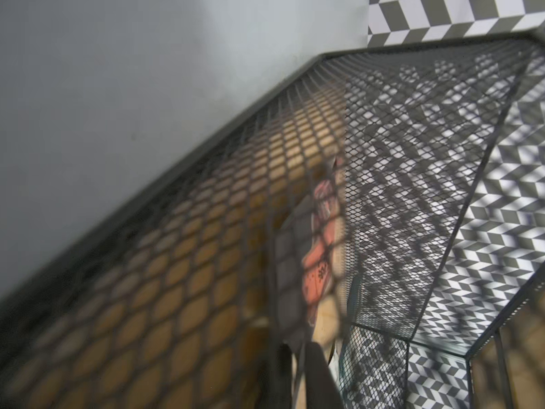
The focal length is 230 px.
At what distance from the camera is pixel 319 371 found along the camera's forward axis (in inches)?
2.73

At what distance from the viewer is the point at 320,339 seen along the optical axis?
208 millimetres

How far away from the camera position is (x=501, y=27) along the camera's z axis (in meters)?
0.256

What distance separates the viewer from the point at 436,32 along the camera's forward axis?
28.6cm

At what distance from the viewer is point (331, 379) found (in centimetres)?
6.8

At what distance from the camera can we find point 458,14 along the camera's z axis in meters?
0.268

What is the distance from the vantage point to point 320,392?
6.1 cm

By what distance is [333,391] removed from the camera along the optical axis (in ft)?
0.208
